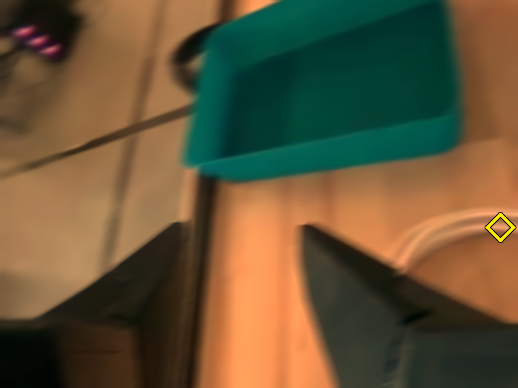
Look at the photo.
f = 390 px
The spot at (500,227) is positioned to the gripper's right.
